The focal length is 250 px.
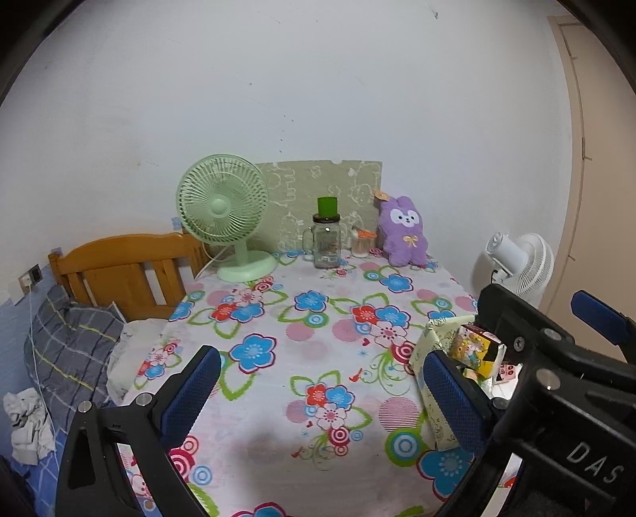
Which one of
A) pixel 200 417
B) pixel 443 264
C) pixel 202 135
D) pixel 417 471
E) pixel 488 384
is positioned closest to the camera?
pixel 417 471

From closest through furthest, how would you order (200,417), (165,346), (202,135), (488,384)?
(488,384), (200,417), (165,346), (202,135)

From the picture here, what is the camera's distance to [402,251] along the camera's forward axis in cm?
64.8

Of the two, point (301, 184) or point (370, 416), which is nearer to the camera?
point (370, 416)

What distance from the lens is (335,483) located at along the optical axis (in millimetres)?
201

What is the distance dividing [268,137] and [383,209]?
1.317 ft

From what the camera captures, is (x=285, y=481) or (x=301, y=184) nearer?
(x=285, y=481)

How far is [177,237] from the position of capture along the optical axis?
2.233 ft

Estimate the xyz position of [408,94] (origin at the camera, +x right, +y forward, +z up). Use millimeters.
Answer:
(268, 560, 563)

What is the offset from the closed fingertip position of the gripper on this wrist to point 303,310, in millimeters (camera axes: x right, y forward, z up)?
(-34, 368, -32)

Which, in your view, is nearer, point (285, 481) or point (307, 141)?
point (285, 481)

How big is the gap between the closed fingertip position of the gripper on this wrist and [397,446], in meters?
0.224

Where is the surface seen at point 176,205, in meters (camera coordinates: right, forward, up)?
(-0.330, 0.473, 0.167)

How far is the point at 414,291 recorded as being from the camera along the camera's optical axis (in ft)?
1.803

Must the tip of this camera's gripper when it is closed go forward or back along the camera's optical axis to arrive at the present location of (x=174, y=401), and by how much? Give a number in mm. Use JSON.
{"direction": "back", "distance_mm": 61}

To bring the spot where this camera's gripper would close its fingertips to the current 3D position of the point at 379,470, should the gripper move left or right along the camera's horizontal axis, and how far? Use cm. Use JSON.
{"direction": "right", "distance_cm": 6.8}

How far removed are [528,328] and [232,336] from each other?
17.62 inches

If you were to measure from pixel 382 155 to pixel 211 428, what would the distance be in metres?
0.773

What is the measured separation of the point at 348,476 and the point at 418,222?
65.1cm

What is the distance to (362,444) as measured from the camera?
24.7 centimetres

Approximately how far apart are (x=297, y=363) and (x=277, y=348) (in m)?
0.051

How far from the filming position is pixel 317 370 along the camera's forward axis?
1.179 feet

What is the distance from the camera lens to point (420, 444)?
0.773 ft

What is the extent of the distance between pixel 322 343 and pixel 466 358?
238 mm

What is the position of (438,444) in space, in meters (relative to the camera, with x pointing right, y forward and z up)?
(0.143, 0.222, -0.202)

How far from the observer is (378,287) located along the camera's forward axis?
1.868 ft

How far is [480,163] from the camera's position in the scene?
669 millimetres
